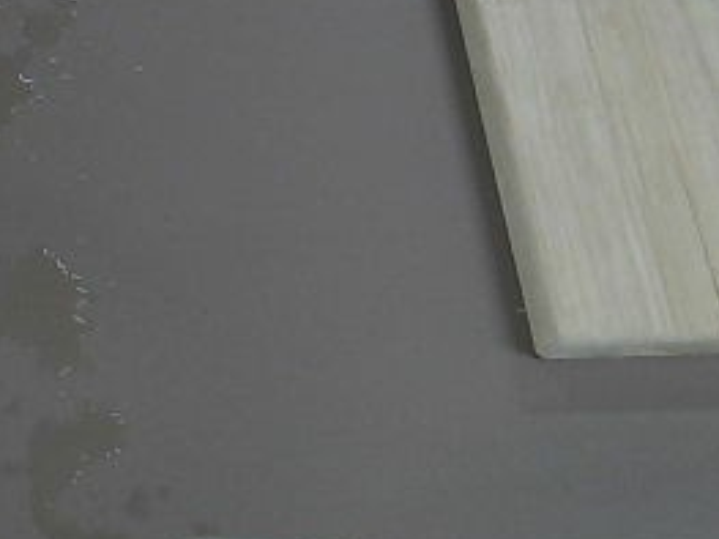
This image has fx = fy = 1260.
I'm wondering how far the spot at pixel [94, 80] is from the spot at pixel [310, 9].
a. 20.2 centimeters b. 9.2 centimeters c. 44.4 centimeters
b.
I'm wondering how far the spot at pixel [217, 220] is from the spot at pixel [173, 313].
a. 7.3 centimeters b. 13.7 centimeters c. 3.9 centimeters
c.
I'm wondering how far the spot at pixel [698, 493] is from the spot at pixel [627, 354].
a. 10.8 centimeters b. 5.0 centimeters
b.
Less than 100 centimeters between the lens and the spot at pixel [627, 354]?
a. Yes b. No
a.
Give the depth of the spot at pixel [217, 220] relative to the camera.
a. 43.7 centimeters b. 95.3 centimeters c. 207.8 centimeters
a.
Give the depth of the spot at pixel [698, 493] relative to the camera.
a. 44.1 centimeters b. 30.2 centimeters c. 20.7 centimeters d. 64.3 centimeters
a.
